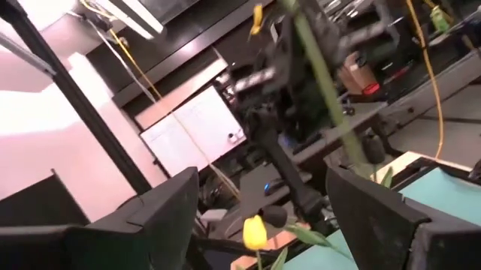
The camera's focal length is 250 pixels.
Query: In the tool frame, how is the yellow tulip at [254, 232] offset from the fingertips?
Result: 0.003 m to the right / 0.212 m down / 0.198 m forward.
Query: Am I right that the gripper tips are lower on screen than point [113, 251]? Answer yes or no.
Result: No.
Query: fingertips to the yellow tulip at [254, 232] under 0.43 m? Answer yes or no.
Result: Yes.
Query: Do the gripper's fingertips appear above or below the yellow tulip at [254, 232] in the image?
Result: Above.
